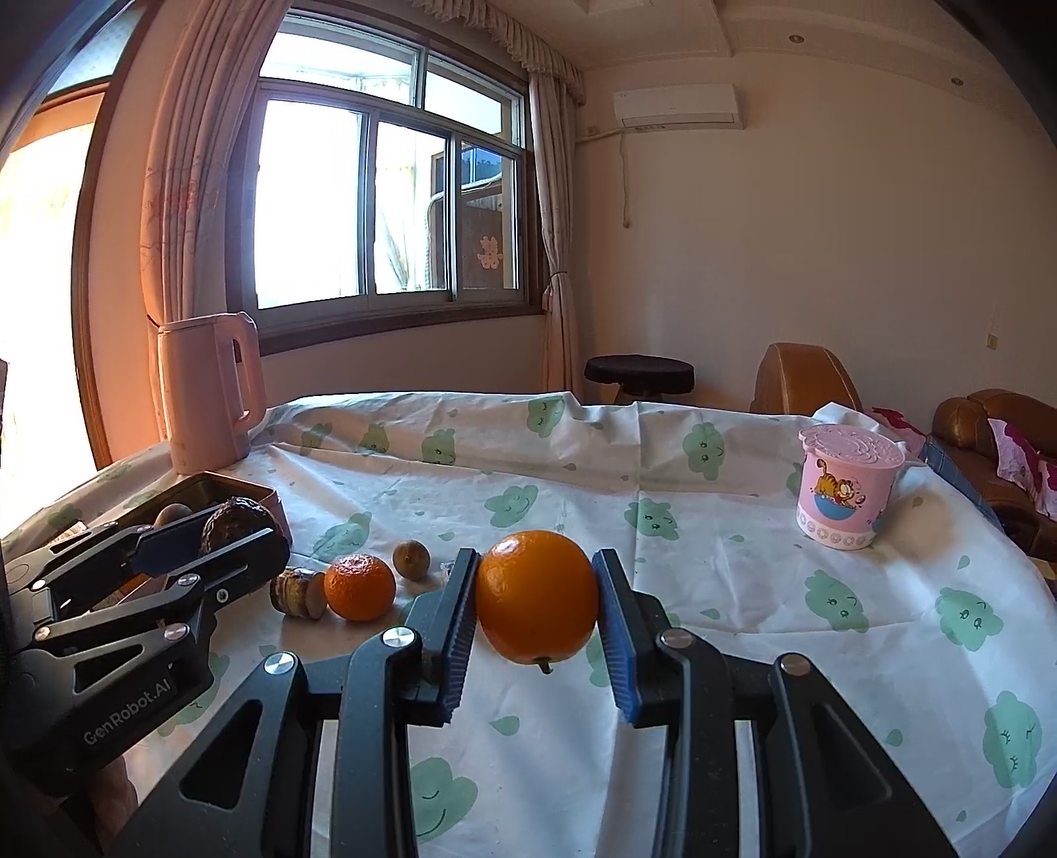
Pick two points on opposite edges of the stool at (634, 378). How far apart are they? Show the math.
Actual size ≈ 57.6 cm
Endpoints: (587, 380), (695, 377)
Apparent size = √((695 - 587)² + (380 - 377)²) = 108 px
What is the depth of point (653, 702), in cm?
6.4
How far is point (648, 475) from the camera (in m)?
0.39
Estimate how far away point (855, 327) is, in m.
1.69
